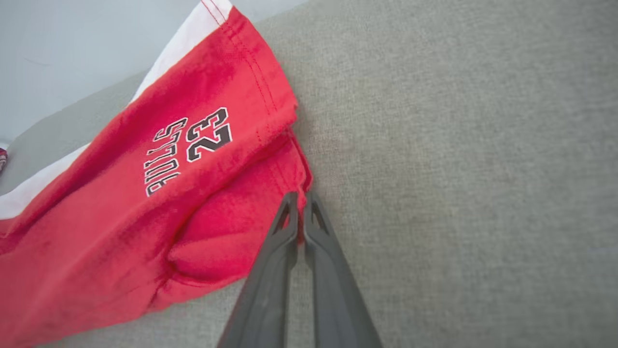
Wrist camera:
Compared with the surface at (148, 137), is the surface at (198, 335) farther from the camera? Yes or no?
no
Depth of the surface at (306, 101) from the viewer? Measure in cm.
Approximately 14.2 cm.
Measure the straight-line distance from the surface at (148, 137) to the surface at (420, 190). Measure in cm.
roughly 17.1 cm
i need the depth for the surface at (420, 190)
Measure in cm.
10.1 cm, roughly.
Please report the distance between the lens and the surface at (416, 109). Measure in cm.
The depth is 11.7 cm.
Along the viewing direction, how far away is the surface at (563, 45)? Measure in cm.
Depth: 10.5 cm.
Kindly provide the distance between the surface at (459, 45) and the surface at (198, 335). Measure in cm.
~19.8 cm
